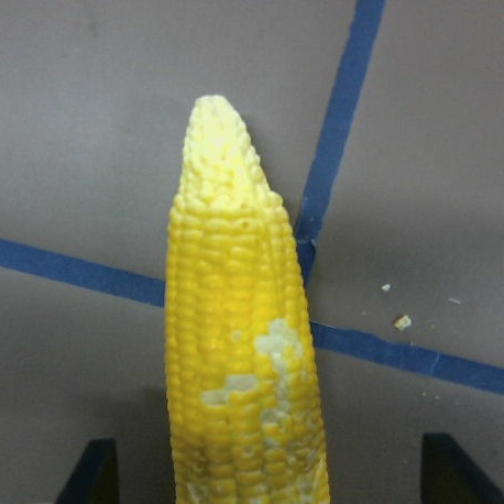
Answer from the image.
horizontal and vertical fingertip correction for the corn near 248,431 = Left 0.6 centimetres; up 1.3 centimetres.
